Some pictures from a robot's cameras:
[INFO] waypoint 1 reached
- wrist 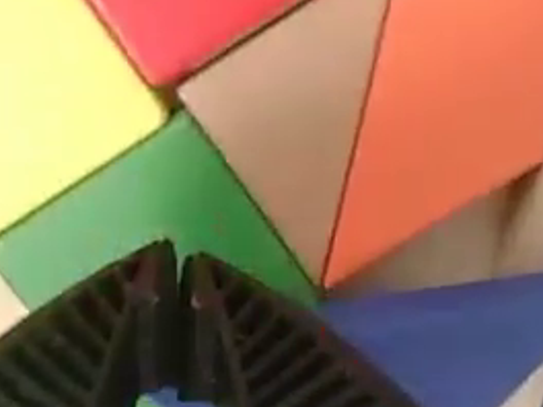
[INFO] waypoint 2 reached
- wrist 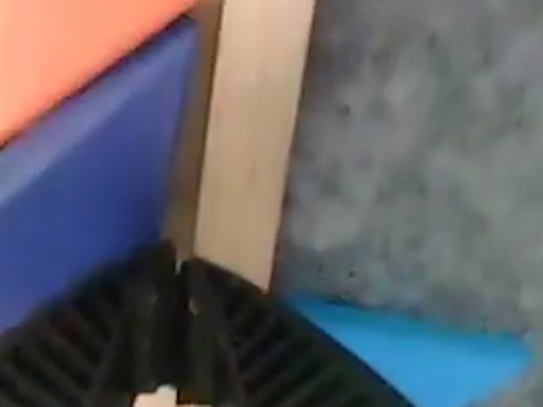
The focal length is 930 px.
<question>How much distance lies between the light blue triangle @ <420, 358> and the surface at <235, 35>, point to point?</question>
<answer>about 5.2 cm</answer>
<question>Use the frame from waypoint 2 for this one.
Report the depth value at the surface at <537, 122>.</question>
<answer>about 12.3 cm</answer>
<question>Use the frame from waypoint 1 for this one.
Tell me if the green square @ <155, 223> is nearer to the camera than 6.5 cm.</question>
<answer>no</answer>
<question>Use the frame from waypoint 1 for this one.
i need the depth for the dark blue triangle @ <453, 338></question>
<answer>about 12.5 cm</answer>
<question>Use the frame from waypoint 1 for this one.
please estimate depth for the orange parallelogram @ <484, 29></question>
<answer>about 12.2 cm</answer>
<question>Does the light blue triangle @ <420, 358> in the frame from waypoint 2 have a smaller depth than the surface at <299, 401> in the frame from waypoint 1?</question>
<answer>no</answer>
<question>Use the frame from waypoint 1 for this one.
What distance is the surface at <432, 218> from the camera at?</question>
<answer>about 13.1 cm</answer>
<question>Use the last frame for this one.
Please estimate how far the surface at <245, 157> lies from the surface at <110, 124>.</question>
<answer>about 1.7 cm</answer>
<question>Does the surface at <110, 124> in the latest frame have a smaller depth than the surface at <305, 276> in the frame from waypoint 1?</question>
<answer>yes</answer>
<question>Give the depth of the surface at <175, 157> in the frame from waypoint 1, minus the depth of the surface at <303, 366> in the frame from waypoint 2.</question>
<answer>2.1 cm</answer>
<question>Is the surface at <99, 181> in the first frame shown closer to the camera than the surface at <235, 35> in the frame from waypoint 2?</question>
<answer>no</answer>
